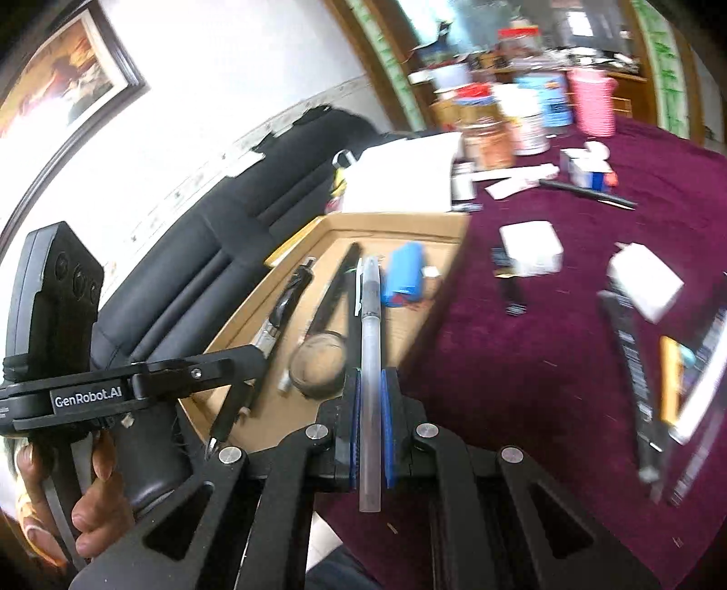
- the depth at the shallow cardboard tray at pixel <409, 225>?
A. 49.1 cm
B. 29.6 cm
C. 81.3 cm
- B. 29.6 cm
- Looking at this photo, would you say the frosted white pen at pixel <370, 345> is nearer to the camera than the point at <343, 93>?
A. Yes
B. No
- A. Yes
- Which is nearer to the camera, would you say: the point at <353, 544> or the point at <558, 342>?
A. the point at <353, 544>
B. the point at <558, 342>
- A. the point at <353, 544>
